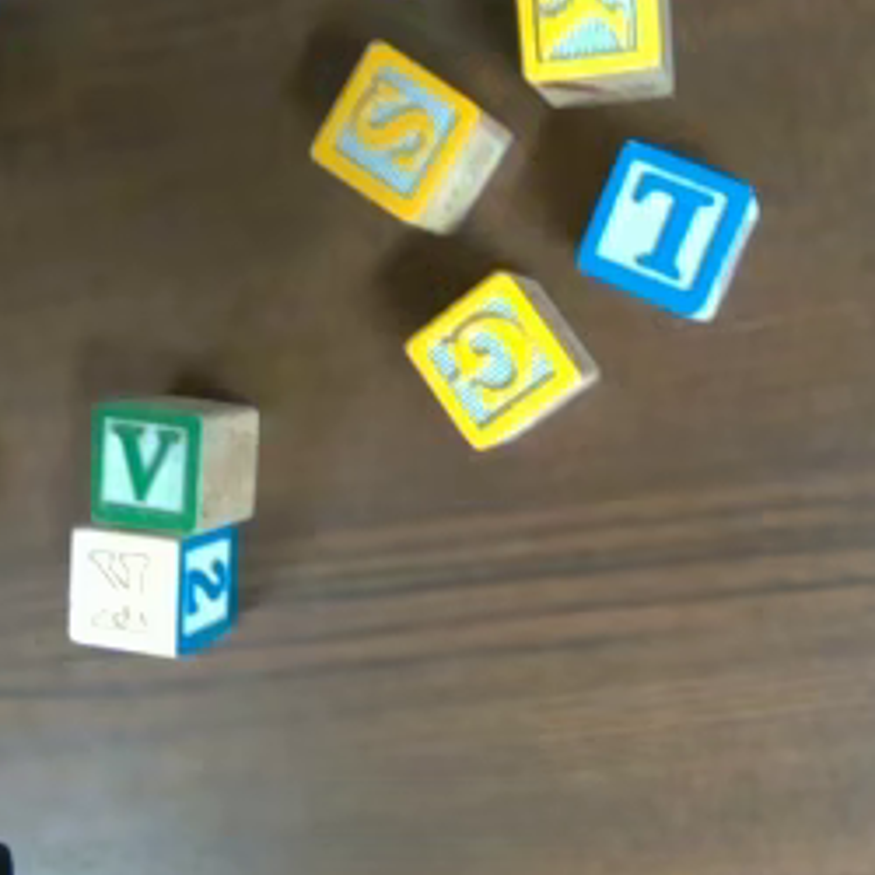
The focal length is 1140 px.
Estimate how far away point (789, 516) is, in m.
0.275
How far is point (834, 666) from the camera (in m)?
0.276
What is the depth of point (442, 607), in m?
0.298
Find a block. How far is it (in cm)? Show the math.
Pixel: (411, 141)
Edges: (340, 96), (480, 189)
Span in the image = sqrt((480 - 340)^2 + (189 - 96)^2) = 168 px
Real span: about 3.9 cm
Distance from the camera = focal length * real span / span in the image = 1140 * 3.9 / 168 = 26.5 cm
